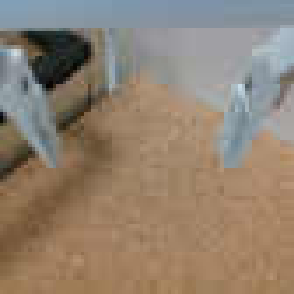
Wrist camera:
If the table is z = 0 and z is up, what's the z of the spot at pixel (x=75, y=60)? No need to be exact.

145 mm.

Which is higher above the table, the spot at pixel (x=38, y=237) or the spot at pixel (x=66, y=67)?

The spot at pixel (x=66, y=67).

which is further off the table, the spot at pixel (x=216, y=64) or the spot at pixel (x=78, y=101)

The spot at pixel (x=216, y=64).

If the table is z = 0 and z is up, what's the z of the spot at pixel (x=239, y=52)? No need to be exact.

74 mm.

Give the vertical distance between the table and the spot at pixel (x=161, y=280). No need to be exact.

0 mm.

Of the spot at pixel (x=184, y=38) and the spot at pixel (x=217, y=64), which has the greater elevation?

The spot at pixel (x=184, y=38).

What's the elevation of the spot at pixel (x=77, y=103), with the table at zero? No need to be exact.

15 mm.

